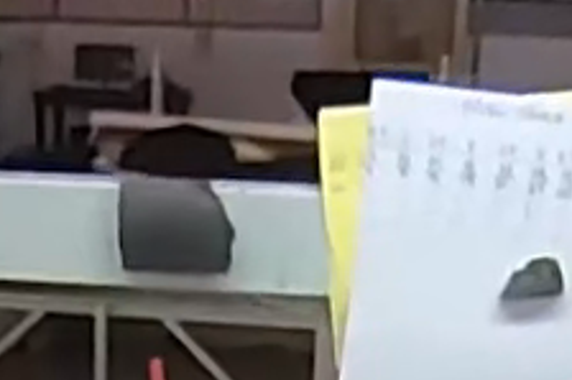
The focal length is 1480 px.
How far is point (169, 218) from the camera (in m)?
0.814
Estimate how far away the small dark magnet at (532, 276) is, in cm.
79.7
